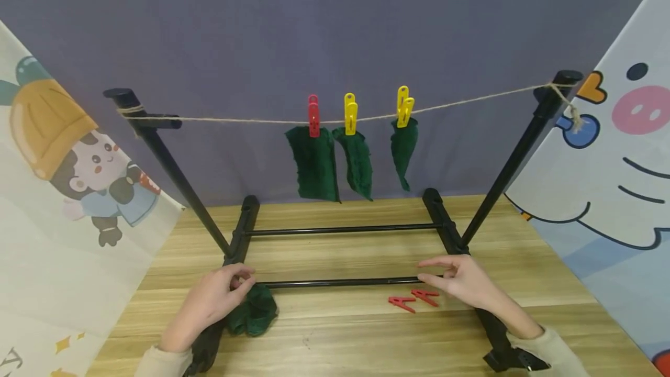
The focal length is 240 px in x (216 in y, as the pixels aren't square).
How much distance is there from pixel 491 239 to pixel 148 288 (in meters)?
0.844

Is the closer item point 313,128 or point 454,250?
point 313,128

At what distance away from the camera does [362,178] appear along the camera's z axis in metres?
0.387

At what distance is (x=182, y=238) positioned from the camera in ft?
2.216

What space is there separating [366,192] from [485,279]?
24.2 centimetres

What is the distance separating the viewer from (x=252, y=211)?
0.710 m

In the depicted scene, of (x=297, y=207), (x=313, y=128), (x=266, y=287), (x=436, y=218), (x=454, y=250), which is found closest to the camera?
(x=313, y=128)

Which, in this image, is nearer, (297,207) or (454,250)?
(454,250)

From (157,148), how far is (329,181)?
251 millimetres

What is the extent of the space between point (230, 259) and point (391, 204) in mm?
470

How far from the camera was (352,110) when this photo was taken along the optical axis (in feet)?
0.979

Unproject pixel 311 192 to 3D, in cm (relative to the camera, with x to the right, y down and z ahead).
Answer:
(-3.5, 0.7, 40.6)

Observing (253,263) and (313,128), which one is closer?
(313,128)

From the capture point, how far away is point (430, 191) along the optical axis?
0.729 metres

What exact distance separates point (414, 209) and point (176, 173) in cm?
60.9

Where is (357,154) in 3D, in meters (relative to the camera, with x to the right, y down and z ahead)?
(0.037, -0.056, 0.359)

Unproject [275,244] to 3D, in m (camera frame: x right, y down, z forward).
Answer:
(-0.152, 0.166, 0.654)

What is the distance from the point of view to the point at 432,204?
0.695m

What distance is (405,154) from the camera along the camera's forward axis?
35.3 centimetres

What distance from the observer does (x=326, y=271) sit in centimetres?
58.3

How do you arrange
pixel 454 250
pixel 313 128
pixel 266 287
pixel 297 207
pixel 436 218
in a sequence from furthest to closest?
pixel 297 207, pixel 436 218, pixel 454 250, pixel 266 287, pixel 313 128

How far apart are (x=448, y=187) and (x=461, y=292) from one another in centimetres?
44.1

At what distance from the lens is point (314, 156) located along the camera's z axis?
0.353m
